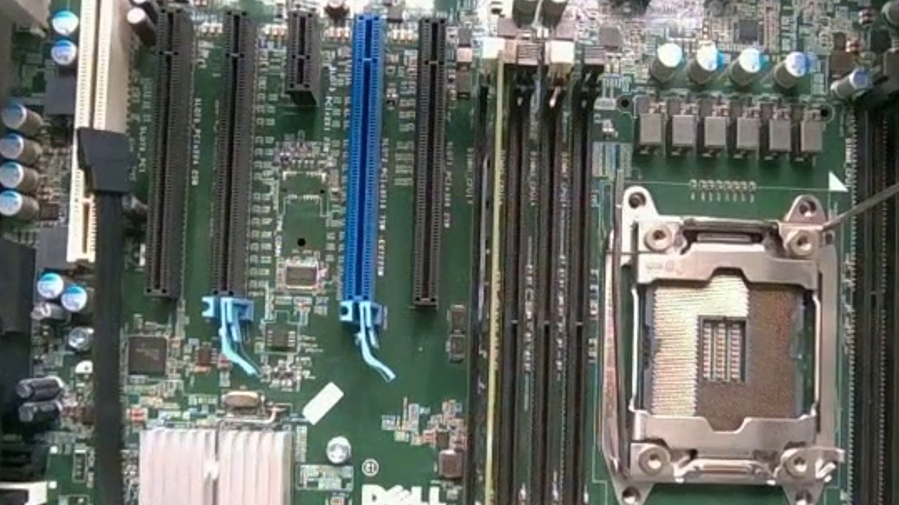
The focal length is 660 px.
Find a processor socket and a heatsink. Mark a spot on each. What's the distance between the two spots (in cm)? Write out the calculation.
Processor socket: at (721, 390), depth ≈ 20.8 cm
Heatsink: at (214, 485), depth ≈ 19.8 cm
Difference across the image ≈ 16.0 cm
Depth difference = 20.8 - 19.8 = 1.0 cm
Total distance = sqrt(difference across the image^2 + depth difference^2) = sqrt(16.0^2 + 1.0^2) = 16.0 cm
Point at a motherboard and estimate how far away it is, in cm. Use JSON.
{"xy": [517, 264], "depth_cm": 20.9}
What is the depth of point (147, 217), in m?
0.200
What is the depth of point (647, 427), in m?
0.205
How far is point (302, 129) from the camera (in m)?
0.211
